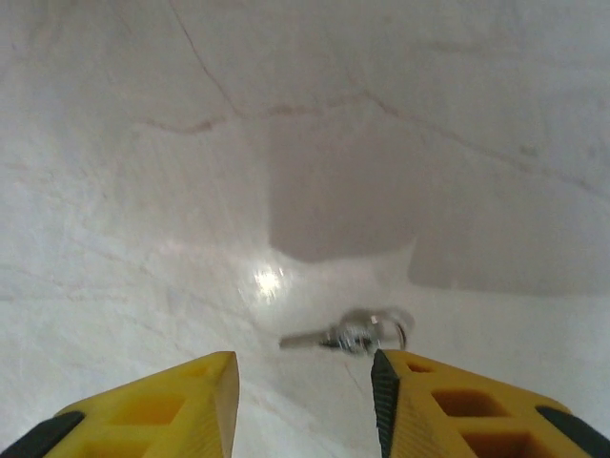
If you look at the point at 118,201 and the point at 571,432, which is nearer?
the point at 571,432

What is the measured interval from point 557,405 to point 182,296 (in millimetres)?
109

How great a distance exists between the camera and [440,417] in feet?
0.20

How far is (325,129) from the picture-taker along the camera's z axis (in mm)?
101

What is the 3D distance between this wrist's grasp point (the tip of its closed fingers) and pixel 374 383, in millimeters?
17

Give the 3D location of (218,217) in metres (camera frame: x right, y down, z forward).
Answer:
(-0.026, -0.004, 0.117)

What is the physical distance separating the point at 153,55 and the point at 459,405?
113mm

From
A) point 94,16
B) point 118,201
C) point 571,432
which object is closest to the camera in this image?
point 571,432

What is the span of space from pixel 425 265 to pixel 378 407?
42 millimetres

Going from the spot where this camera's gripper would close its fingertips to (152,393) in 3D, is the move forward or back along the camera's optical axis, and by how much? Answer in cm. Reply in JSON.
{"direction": "back", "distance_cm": 2.2}

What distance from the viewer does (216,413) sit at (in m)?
0.07

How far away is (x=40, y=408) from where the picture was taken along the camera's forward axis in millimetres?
172

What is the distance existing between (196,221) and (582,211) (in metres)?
0.11

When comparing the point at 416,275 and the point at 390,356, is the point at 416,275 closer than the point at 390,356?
No

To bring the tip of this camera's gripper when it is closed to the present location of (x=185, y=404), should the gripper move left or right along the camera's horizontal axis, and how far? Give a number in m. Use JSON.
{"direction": "left", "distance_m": 0.022}

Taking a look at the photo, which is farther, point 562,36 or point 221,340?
point 221,340

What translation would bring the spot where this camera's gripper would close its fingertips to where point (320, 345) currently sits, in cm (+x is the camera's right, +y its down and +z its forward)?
(0.5, 0.4, 3.4)

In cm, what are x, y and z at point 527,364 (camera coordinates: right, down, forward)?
(7.0, 4.1, 11.4)

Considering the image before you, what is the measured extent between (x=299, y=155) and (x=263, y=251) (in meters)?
0.03

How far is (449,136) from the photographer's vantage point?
0.10 metres

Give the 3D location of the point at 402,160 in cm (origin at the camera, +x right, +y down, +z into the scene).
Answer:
(2.7, -1.9, 10.0)

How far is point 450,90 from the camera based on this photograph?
0.09m

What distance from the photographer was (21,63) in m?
0.11

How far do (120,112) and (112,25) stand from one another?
0.02m

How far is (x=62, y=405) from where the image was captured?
0.552ft

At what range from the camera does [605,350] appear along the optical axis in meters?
0.11

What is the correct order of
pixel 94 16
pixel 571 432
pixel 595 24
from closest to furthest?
pixel 571 432 < pixel 595 24 < pixel 94 16
